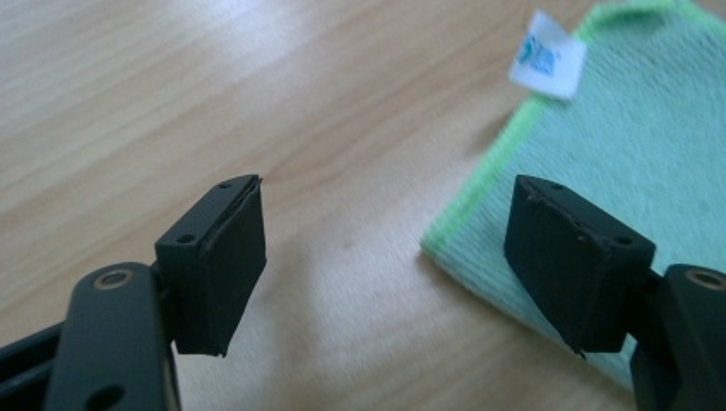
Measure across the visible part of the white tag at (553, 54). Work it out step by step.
Actual span ≈ 2.2 cm
Opposite edges: (538, 91), (564, 31)
Span in pixels = sqrt((564 - 538)^2 + (91 - 31)^2) = 65 px
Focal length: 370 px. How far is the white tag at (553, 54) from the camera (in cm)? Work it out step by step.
Depth = focal length * actual span / span in pixels = 370 * 2.2 / 65 = 12.5 cm
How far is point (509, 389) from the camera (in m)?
0.100
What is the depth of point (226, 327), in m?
0.076
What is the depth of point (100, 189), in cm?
13.4
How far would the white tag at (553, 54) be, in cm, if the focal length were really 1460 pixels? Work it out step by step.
Depth = focal length * actual span / span in pixels = 1460 * 2.2 / 65 = 49.4 cm
